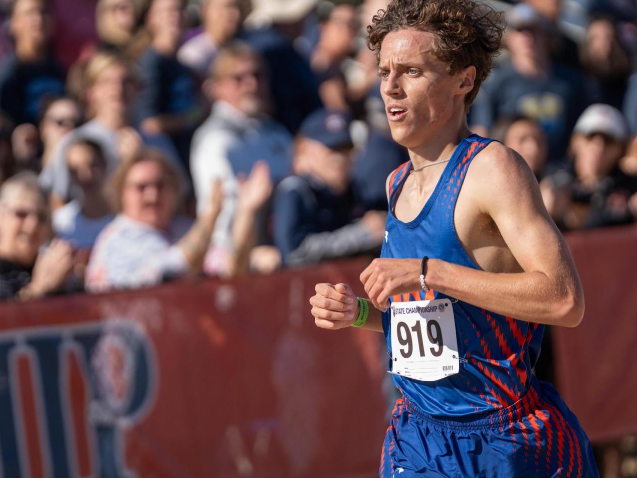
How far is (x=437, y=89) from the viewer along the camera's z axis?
6384 millimetres

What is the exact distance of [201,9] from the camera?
15.9 m

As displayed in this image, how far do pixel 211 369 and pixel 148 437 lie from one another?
0.58m

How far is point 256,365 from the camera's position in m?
12.0

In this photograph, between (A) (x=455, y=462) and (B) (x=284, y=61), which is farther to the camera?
(B) (x=284, y=61)

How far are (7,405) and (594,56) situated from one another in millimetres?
7581

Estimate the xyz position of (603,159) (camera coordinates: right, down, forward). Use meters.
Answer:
(2.07, -0.58, 15.09)

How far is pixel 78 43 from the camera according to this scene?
15.0 m

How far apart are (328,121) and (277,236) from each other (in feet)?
3.73

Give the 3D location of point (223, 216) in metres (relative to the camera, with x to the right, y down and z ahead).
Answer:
(-0.61, -0.14, 13.29)

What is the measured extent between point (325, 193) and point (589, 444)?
271 inches

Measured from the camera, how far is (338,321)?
6.35 metres

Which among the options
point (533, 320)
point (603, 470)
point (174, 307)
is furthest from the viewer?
point (603, 470)

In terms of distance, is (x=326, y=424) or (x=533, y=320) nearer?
(x=533, y=320)

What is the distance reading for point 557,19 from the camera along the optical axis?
17.3 m

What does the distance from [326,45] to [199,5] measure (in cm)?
105

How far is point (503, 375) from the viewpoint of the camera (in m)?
6.40

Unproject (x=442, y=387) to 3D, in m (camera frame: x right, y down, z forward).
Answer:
(0.39, 0.46, 6.46)

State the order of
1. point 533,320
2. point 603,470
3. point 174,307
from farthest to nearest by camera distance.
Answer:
1. point 603,470
2. point 174,307
3. point 533,320

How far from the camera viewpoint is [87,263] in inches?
494

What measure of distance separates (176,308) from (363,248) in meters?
1.70

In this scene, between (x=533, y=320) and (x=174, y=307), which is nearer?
(x=533, y=320)

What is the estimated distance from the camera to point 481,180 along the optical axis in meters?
6.10
